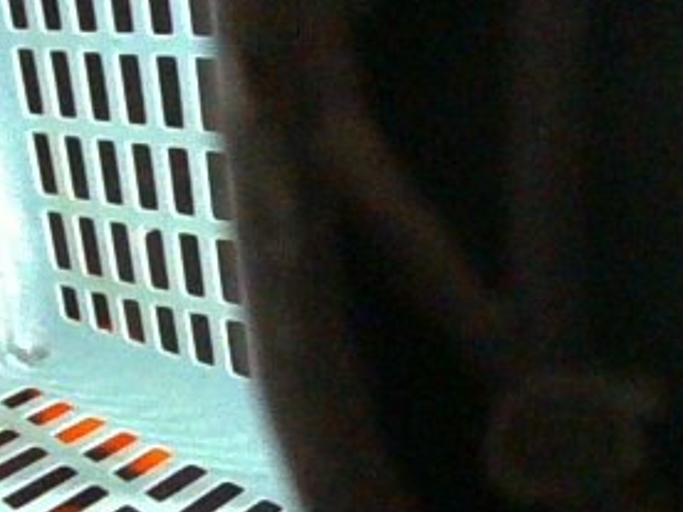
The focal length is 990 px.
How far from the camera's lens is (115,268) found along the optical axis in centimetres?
32.3

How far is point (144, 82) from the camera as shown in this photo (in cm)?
28.9

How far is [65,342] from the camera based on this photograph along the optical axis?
0.340 m

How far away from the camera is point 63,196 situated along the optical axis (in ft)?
1.057

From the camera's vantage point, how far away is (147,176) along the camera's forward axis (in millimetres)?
304

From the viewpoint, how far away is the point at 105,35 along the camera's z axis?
29.0cm

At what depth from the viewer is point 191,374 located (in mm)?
320

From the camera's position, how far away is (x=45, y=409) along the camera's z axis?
0.327m

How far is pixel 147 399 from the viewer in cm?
32.1
